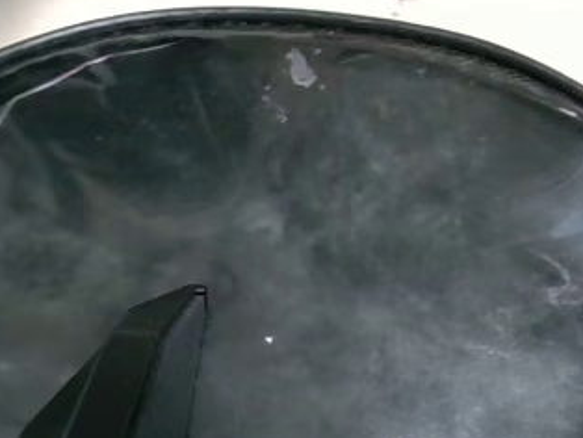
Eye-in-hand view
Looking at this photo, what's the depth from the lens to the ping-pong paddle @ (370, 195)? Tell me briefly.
5.5 inches or so.

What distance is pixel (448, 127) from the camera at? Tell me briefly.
Maybe 5.7 inches.

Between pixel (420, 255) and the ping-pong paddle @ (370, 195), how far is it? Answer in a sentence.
That's roughly 0.6 inches.

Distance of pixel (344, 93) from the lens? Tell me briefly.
Close to 5.8 inches.

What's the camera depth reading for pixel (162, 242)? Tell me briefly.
About 5.4 inches.

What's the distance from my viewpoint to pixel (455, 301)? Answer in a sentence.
It's 5.1 inches away.

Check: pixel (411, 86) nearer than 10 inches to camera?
yes

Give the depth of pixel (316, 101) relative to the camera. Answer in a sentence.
Its depth is about 5.8 inches.

